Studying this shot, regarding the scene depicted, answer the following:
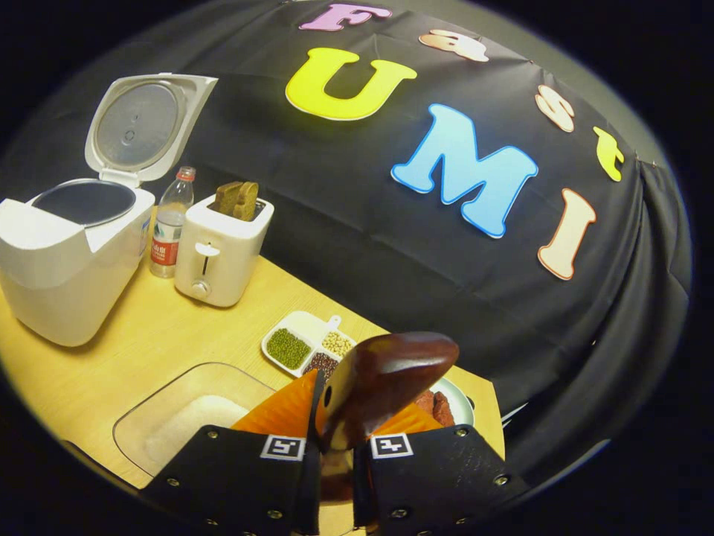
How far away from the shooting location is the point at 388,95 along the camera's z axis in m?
0.473

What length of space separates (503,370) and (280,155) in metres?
1.029

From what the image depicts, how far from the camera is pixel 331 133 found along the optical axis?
0.532 m

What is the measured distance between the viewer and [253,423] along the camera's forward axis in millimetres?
73

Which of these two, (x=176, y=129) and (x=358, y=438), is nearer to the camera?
(x=358, y=438)

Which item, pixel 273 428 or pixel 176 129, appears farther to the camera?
pixel 176 129

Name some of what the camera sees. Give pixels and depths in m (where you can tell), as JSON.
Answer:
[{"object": "plastic bottle", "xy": [169, 219], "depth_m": 0.277}, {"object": "wooden table", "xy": [103, 365]}, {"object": "dark wooden spoon", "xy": [381, 376], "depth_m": 0.056}, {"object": "cooker", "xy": [65, 261]}, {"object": "white toaster", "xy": [221, 249], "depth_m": 0.292}]

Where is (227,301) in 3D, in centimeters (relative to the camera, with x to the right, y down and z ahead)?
(-21.3, 6.3, 35.2)

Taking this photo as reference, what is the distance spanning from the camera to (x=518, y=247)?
575mm

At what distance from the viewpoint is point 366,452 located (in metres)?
0.061

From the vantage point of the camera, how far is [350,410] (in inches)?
2.37

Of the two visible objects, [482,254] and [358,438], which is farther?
[482,254]

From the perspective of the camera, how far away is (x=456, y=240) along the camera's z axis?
59.6 cm

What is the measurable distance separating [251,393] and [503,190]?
2.438 ft

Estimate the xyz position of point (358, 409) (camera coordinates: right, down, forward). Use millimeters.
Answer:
(1, 47, 60)

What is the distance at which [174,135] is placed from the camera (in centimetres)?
23.0

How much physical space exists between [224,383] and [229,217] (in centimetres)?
26.3

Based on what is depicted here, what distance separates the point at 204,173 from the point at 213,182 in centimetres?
5.1
